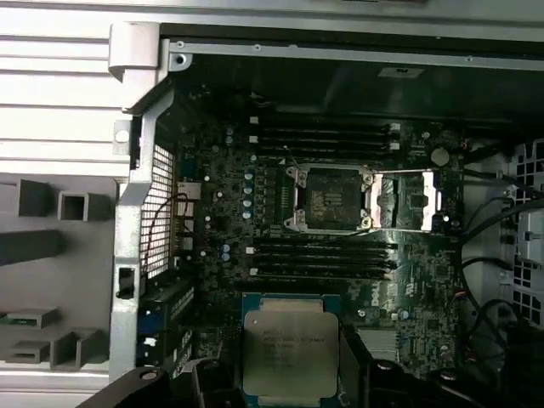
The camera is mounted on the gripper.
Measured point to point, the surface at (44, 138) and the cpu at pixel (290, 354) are 38.3 cm apart.
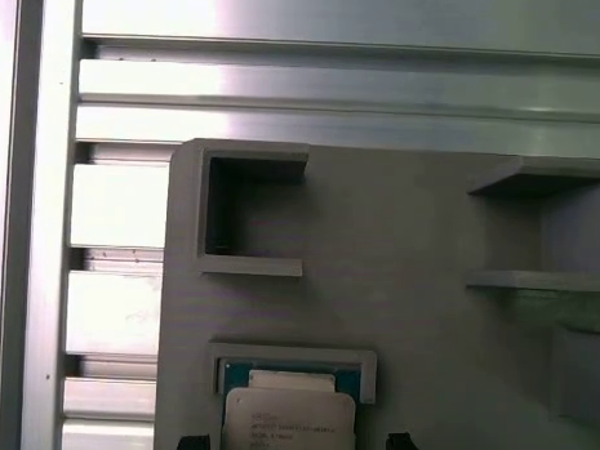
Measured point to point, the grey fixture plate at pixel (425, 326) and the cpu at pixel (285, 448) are 6.5 cm apart.
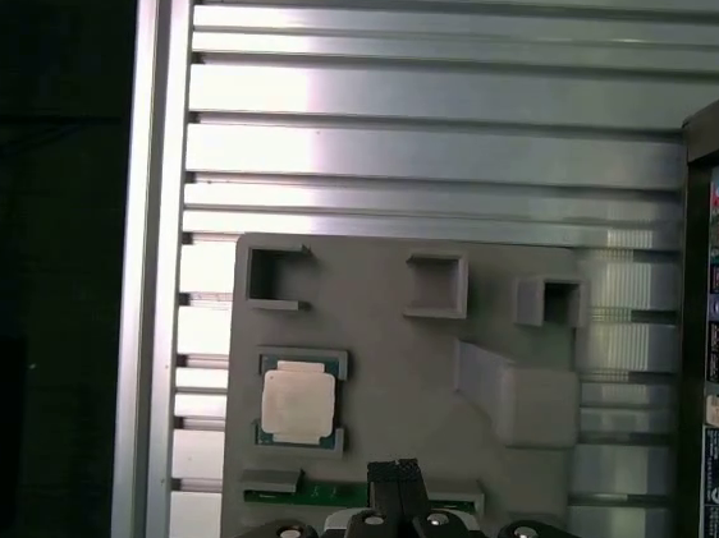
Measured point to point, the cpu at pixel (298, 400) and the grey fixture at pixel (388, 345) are 6.5 cm apart.
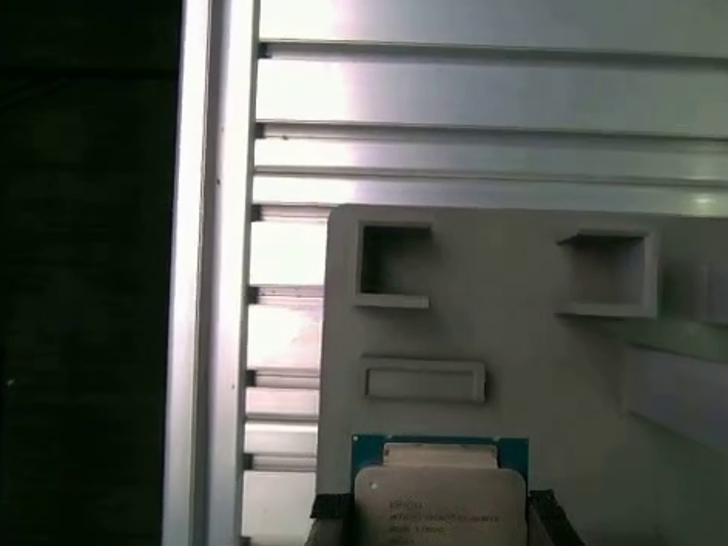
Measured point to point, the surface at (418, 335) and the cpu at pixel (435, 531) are 14.4 cm apart.
